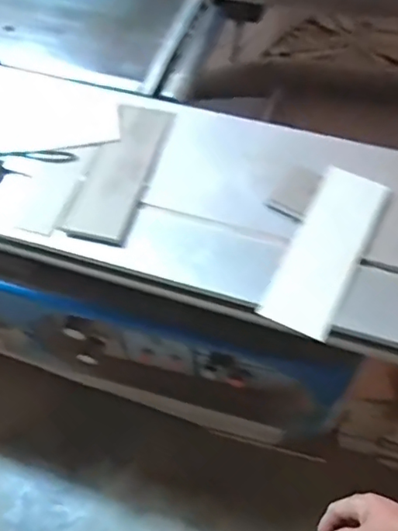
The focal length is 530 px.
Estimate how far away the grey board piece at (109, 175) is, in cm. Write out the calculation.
Endpoints: (146, 107), (89, 240)
Physical size ≈ 24.3 cm
Size in pixels = √((146 - 89)² + (240 - 107)²) = 145 px
Depth = focal length × physical size / size in pixels = 530 × 24.3 / 145 = 88.8 cm
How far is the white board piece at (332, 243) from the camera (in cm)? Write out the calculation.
Endpoints: (359, 176), (288, 329)
Physical size ≈ 25.3 cm
Size in pixels = √((359 - 288)² + (329 - 176)²) = 169 px
Depth = focal length × physical size / size in pixels = 530 × 25.3 / 169 = 79.3 cm
